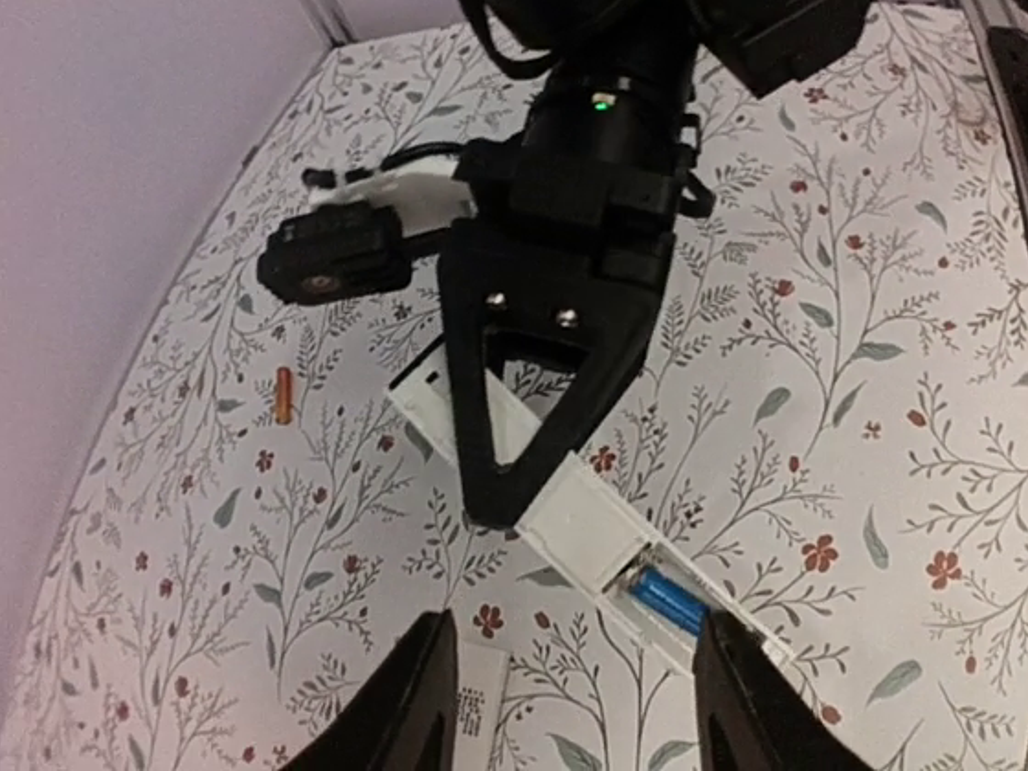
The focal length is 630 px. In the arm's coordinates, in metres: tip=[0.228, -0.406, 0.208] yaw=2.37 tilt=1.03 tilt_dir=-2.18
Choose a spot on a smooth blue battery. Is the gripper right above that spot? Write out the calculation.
Smooth blue battery: at (656, 592)
Going straight down, the gripper lands at: (658, 661)
Offset right in the picture ~ 0.001 m
Offset up in the picture ~ 0.020 m
Picture right, in the arm's axes = (cos(yaw), sin(yaw)) = (cos(2.37), sin(2.37)) = (-0.717, 0.697)
Picture up, in the arm's axes = (-sin(yaw), cos(yaw)) = (-0.697, -0.717)
Move = offset right * picture right + offset up * picture up = 0.001 * (-0.717, 0.697) + 0.020 * (-0.697, -0.717) = (-0.015, -0.014) m
New position = tip + move = (0.228, -0.406) + (-0.015, -0.014) = (0.213, -0.420) m
Distance to move = sqrt((-0.015)**2 + (-0.014)**2) = 0.021 m
Lined up (within 0.02 m)? 0.021 >= 0.02, so no
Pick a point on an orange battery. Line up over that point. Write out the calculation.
Orange battery: at (283, 384)
Going straight down, the gripper lands at: (658, 661)
Offset right in the picture ~ -0.269 m
Offset up in the picture ~ 0.179 m
Picture right, in the arm's axes = (cos(yaw), sin(yaw)) = (cos(2.37), sin(2.37)) = (-0.717, 0.697)
Picture up, in the arm's axes = (-sin(yaw), cos(yaw)) = (-0.697, -0.717)
Move = offset right * picture right + offset up * picture up = -0.269 * (-0.717, 0.697) + 0.179 * (-0.697, -0.717) = (0.068, -0.316) m
New position = tip + move = (0.228, -0.406) + (0.068, -0.316) = (0.296, -0.722) m
Distance to move = sqrt(0.068**2 + (-0.316)**2) = 0.323 m
Already lined up (within 0.02 m)? 0.323 >= 0.02, so no
